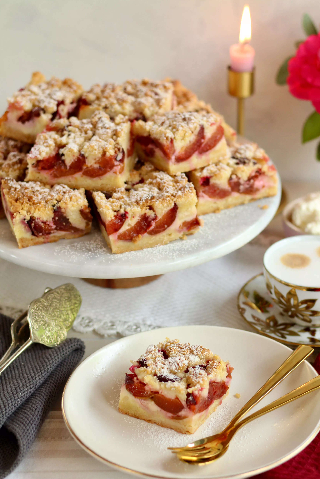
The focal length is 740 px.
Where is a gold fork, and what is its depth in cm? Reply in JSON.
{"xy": [251, 402], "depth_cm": 54.5}
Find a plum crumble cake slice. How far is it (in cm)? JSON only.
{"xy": [175, 385], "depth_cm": 52.7}
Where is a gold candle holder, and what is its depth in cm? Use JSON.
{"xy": [241, 92], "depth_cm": 82.1}
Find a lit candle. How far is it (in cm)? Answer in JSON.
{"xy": [243, 46], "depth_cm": 79.9}
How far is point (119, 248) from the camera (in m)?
0.639
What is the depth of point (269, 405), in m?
0.543
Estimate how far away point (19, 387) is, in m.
0.573
